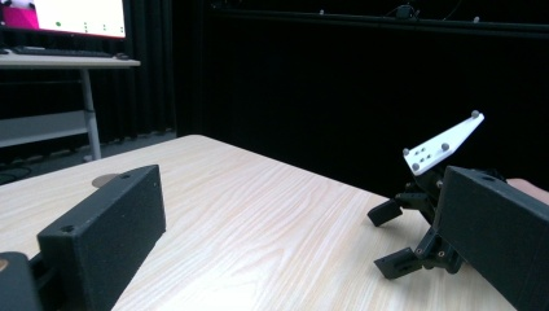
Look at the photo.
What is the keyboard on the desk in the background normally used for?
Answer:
It is used for typing text and commands into a computer.
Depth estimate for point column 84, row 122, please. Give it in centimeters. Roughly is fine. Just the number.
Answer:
188
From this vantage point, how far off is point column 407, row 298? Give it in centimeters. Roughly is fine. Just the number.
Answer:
27
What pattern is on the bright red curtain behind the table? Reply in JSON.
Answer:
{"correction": "The curtain behind the table is black, not bright red, and no pattern can be seen on it."}
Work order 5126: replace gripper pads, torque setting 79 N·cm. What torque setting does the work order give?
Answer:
79 N·cm
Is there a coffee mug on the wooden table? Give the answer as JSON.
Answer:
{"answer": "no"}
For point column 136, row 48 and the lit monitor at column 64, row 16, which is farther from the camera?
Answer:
point column 136, row 48
